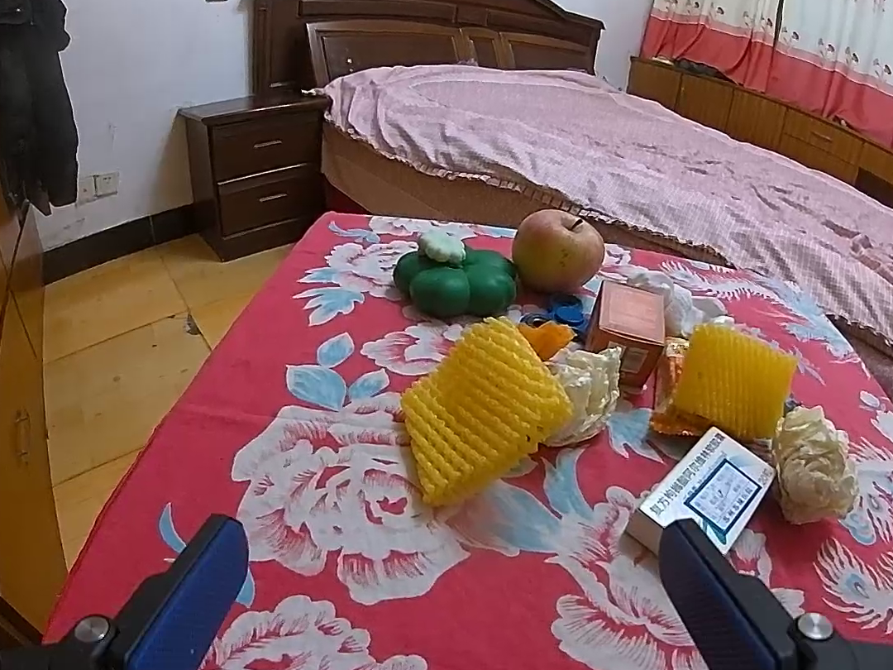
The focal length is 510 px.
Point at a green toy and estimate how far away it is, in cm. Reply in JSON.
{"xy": [446, 278], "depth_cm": 36.1}
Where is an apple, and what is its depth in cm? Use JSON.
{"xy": [556, 245], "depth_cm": 37.3}
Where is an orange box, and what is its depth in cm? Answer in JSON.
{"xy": [629, 316], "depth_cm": 30.3}
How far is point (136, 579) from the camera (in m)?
0.18
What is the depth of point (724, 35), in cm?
242.2
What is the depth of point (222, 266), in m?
1.54
